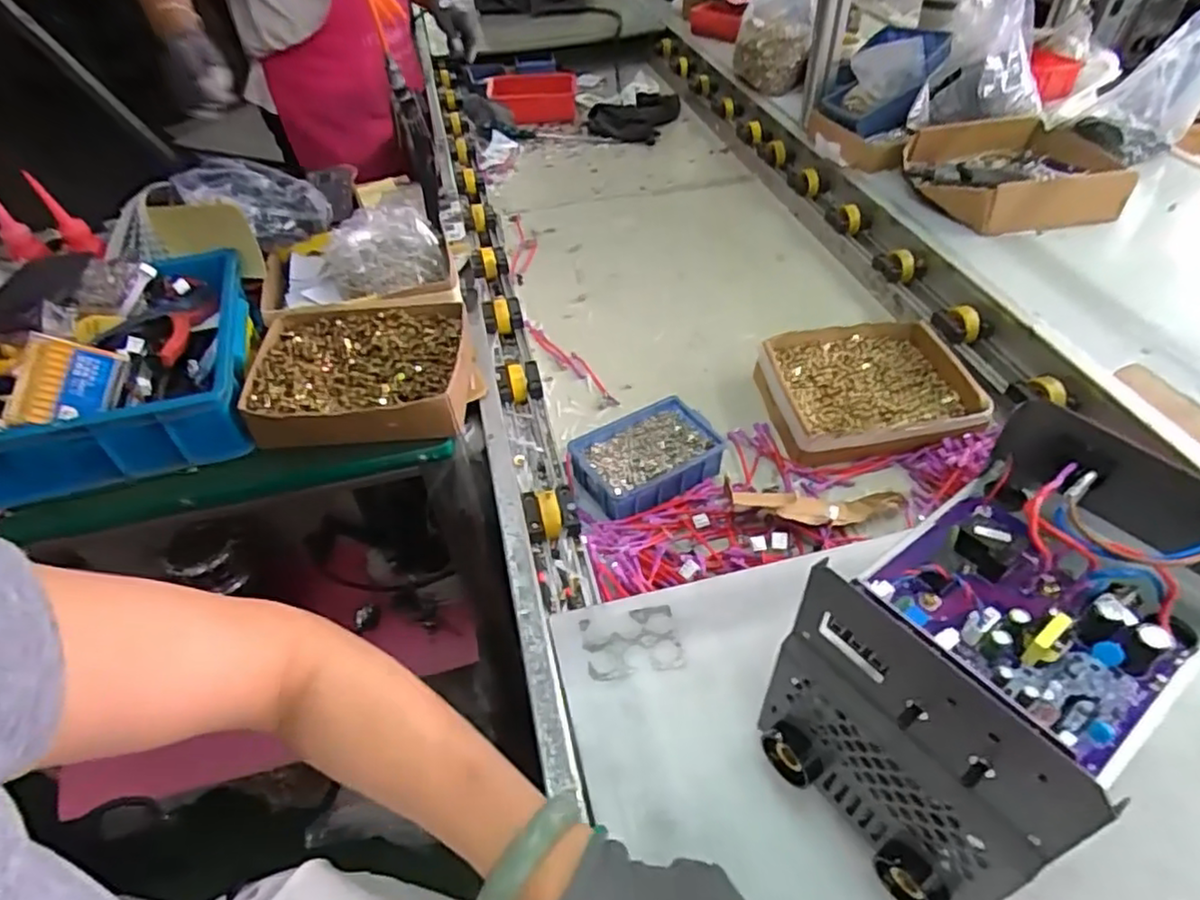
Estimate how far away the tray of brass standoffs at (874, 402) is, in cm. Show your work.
Edge pixels: (767, 411), (972, 376)
Actual size: about 24.6 cm
Size in pixels = sqrt((972 - 767)^2 + (411 - 376)^2) = 208 px
Focal length: about 680 px
Distance from the camera = focal length * actual size / size in pixels = 680 * 24.6 / 208 = 80.4 cm
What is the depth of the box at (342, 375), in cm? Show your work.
Edge pixels: (243, 385), (474, 371)
Actual size: about 24.9 cm
Size in pixels = sqrt((474 - 243)^2 + (385 - 371)^2) = 231 px
Distance from the camera = focal length * actual size / size in pixels = 680 * 24.9 / 231 = 73.3 cm
